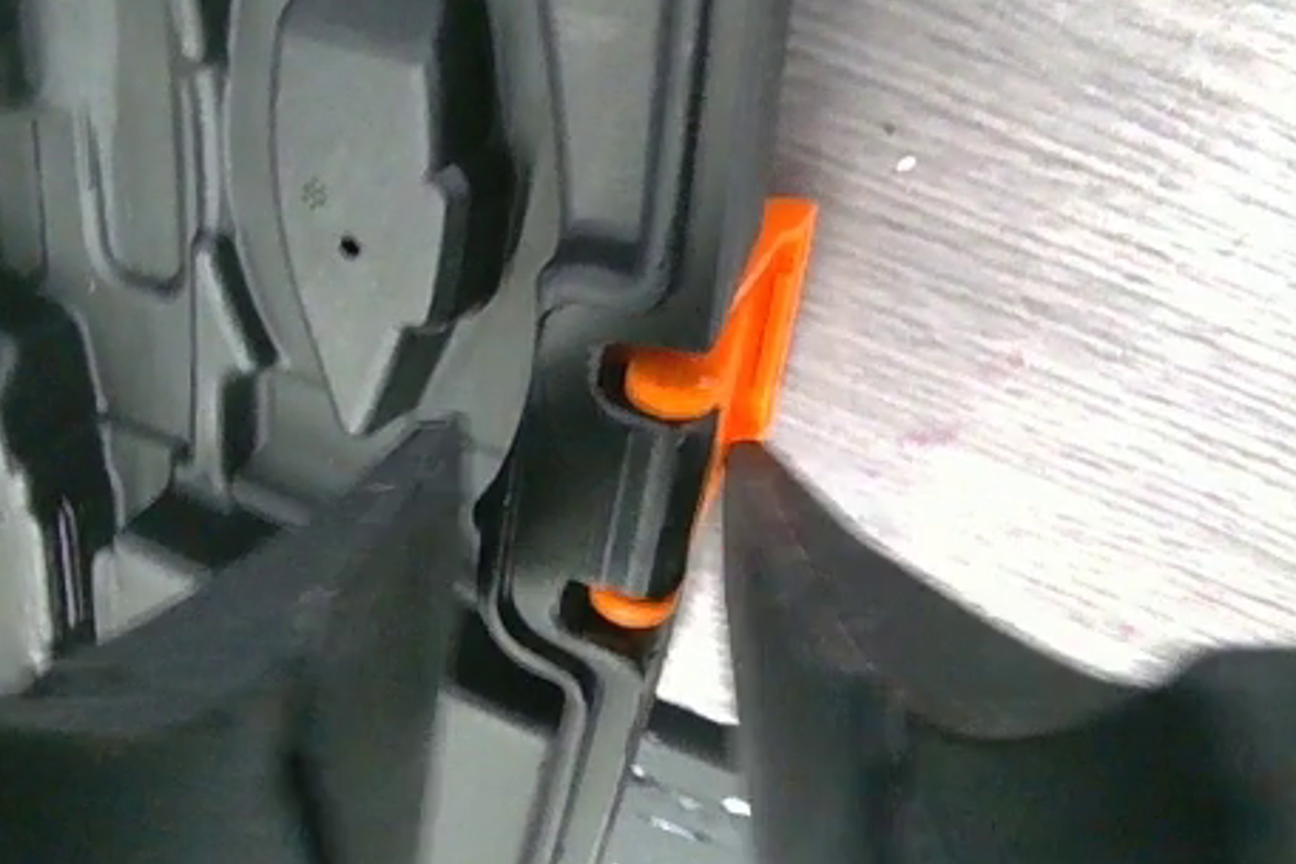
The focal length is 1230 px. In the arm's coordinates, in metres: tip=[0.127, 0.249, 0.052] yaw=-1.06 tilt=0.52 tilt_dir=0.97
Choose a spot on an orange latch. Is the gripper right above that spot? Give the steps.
Orange latch: pixel (683, 387)
Spot straight below the gripper: (587, 461)
Offset right in the picture ≈ 0.015 m
Offset up in the picture ≈ 0.018 m
Picture right, in the arm's axes = (cos(yaw), sin(yaw)) = (cos(-1.06), sin(-1.06)) = (0.489, -0.872)
Picture up, in the arm's axes = (-sin(yaw), cos(yaw)) = (0.872, 0.489)
Move = offset right × picture right + offset up × picture up = 0.015 × (0.489, -0.872) + 0.018 × (0.872, 0.489) = (0.023, -0.004) m
New position = tip + move = (0.127, 0.249) + (0.023, -0.004) = (0.150, 0.245) m
Distance to move = √(0.023² + (-0.004)²) = 0.023 m
Lined up (within 0.02 m)? 0.023 ≥ 0.02, so no
